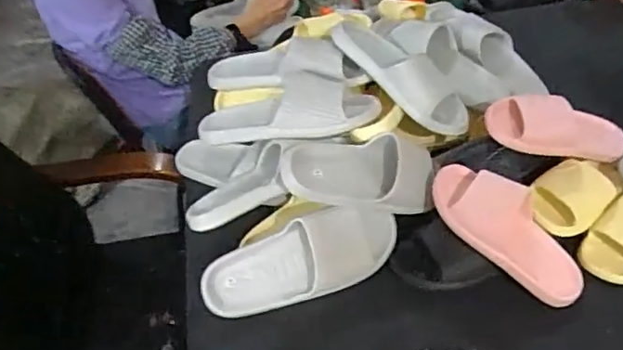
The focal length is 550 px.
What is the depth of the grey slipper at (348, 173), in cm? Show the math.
Opposite edges: (280, 173), (433, 173)
Physical size across the line of sight ≈ 21.2 cm
Apparent size = 433 − 280 = 153 px
Depth = focal length × physical size ÷ apparent size = 550 × 21.2 ÷ 153 = 76.2 cm
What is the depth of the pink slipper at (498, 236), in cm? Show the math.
Opposite edges: (437, 173), (583, 286)
Physical size across the line of sight ≈ 25.1 cm
Apparent size = √((583 − 437)² + (286 − 173)²) = 185 px
Depth = focal length × physical size ÷ apparent size = 550 × 25.1 ÷ 185 = 74.6 cm
